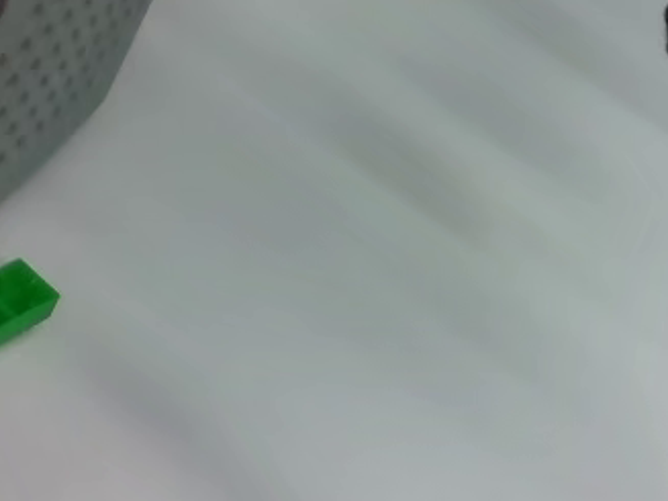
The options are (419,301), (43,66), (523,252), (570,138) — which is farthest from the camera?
(570,138)

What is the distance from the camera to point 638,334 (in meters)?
0.469

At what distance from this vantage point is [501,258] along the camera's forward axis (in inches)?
18.23

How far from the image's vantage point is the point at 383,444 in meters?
0.363

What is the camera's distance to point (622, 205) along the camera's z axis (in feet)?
1.765

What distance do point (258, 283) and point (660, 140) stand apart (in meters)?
0.287

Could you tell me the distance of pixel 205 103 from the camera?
44.7 centimetres

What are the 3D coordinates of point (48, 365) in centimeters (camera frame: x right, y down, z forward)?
(-7.5, 3.0, 32.7)

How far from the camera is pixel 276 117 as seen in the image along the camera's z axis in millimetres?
462

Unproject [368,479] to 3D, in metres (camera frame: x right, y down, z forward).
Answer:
(0.010, 0.064, 0.350)

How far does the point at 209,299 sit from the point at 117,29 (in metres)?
0.084

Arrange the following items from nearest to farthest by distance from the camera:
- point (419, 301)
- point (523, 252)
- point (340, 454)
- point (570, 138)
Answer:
point (340, 454) < point (419, 301) < point (523, 252) < point (570, 138)

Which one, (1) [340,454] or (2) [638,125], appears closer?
(1) [340,454]

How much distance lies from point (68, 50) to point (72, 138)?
0.085m

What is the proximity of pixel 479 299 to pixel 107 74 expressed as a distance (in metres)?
0.151

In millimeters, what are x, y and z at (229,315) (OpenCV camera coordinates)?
(-31, 20, 373)

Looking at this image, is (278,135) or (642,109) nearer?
(278,135)

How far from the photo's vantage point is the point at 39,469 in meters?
0.303

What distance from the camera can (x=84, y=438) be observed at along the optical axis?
31.6 cm

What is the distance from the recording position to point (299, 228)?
0.419 m

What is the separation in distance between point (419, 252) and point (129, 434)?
152 millimetres

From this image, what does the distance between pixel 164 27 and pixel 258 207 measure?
96 mm

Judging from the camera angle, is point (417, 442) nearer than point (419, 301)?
Yes
